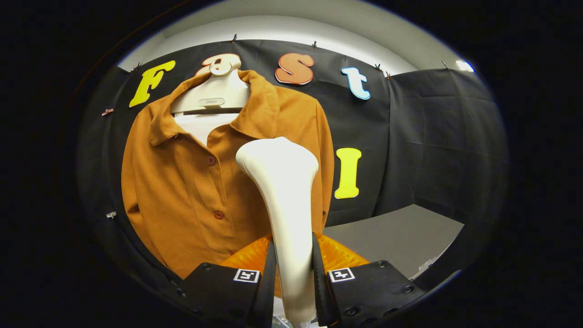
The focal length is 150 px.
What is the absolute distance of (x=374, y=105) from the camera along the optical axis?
30.69 inches

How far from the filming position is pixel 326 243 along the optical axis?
0.354 ft

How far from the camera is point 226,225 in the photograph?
0.195m

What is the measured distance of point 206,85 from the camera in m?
0.175

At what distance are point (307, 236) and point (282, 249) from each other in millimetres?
24

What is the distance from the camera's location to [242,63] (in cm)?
52.9

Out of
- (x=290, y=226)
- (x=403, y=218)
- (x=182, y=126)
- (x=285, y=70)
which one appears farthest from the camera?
(x=285, y=70)

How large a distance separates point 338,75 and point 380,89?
0.368 metres

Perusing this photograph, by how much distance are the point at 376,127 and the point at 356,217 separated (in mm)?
673

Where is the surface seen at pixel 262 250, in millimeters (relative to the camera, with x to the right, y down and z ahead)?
(-25, 72, 99)

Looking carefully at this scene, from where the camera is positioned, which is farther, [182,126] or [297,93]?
[297,93]

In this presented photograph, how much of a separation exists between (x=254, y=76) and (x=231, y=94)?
0.177 feet

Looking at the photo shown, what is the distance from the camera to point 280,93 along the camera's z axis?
0.773 feet

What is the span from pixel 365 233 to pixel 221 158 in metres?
0.411

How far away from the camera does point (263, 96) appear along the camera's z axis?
0.206 metres

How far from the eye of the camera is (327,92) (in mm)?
680

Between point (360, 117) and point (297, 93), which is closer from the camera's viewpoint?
point (297, 93)

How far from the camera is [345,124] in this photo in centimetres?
74.1

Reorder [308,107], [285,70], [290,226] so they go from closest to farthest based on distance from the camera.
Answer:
[290,226] < [308,107] < [285,70]

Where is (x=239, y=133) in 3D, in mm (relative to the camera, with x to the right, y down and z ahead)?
(-77, -60, 195)

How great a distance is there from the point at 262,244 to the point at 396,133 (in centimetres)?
109.4

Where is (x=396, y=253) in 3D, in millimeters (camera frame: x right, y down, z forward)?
(243, 227, 237)

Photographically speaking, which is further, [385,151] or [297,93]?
[385,151]
